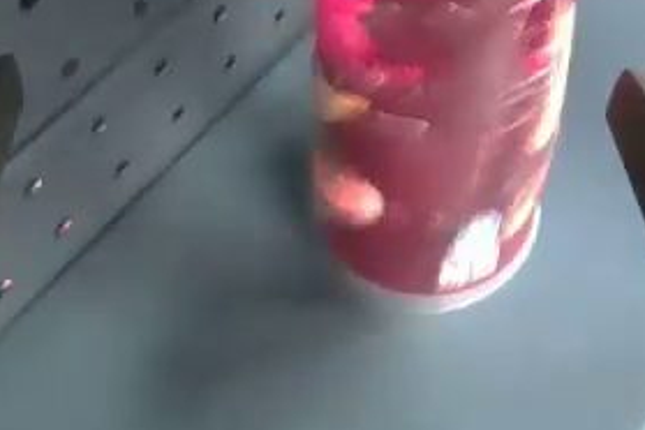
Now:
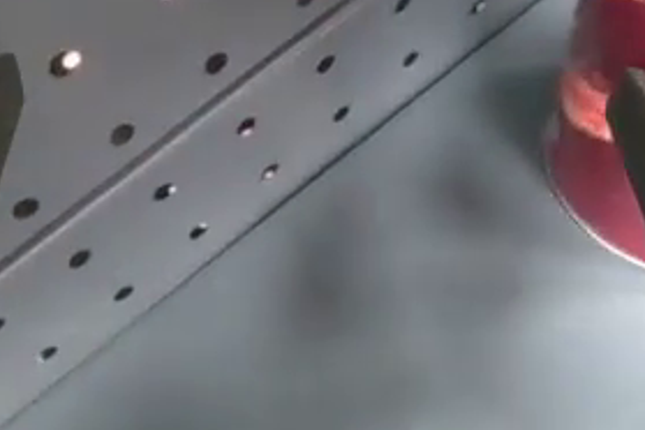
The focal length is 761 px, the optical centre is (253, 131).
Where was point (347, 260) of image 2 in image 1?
[142, 294]
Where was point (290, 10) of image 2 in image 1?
[59, 82]
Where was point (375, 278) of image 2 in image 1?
[167, 306]
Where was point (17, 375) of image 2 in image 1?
out of view
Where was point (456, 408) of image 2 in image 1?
[244, 404]
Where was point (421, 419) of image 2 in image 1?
[217, 419]
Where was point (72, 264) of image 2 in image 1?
out of view
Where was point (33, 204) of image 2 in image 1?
out of view
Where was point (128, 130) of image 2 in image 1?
out of view
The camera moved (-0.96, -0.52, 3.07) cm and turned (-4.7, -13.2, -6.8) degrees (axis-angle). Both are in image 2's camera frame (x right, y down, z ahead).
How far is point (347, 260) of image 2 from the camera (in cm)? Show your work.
In image 1: (142, 294)
Lens distortion: small
Without the rotation = (142, 294) rotated by (4.7, 13.2, 6.8) degrees = (304, 225)
Parallax in x = 304 - 347 = -43 px
Pixels from centre = 304 - 253 = 51 px
Depth = (focal length * move right - pixels from centre * move ahead) / parallax = (761 * (-0.96) - 51 * 3.07) / (-43) = (-730.56 - 156.57) / (-43) = -887.13 / (-43) = 20.6 cm
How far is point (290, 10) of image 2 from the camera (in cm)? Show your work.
In image 1: (59, 82)
Lens distortion: small
Without the rotation = (59, 82) rotated by (4.7, 13.2, 6.8) degrees = (248, 9)
Parallax in x = 248 - 290 = -42 px
Pixels from centre = 248 - 253 = -5 px
Depth = (focal length * move right - pixels from centre * move ahead) / parallax = (761 * (-0.96) - (-5) * 3.07) / (-42) = (-730.56 - (-15.35)) / (-42) = -715.21 / (-42) = 17.0 cm
